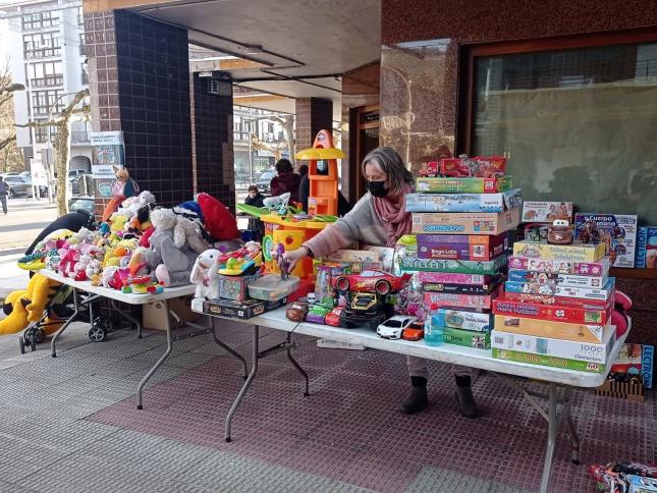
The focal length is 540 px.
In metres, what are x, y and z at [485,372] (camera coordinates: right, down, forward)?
(1.25, 1.00, 4.31)

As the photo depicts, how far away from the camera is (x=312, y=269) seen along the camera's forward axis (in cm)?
396

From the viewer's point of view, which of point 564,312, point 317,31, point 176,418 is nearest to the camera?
point 564,312

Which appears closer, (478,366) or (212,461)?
(478,366)

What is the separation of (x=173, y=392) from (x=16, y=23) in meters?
49.1

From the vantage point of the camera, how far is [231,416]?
327 centimetres

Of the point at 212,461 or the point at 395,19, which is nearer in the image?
the point at 212,461

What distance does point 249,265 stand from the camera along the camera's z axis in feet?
10.1

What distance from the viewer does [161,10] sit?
17.8ft

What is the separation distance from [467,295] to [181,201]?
4547 mm

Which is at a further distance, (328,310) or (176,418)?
(176,418)

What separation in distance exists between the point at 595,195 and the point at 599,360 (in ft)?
8.08

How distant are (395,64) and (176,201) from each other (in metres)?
3.03

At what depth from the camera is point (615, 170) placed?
161 inches

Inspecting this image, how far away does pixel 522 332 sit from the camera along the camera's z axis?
224 cm

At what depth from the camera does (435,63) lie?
4.34 metres

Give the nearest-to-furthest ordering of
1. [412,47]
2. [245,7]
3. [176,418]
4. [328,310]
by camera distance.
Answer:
[328,310] < [176,418] < [412,47] < [245,7]

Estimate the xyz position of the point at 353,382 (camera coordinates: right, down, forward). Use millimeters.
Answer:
(197, 1054, 4200)

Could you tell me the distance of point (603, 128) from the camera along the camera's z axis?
13.5 feet

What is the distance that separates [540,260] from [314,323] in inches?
45.8

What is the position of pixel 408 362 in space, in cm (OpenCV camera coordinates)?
(52, 75, 352)

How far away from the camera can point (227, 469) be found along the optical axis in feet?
9.82

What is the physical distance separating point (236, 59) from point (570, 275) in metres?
7.31
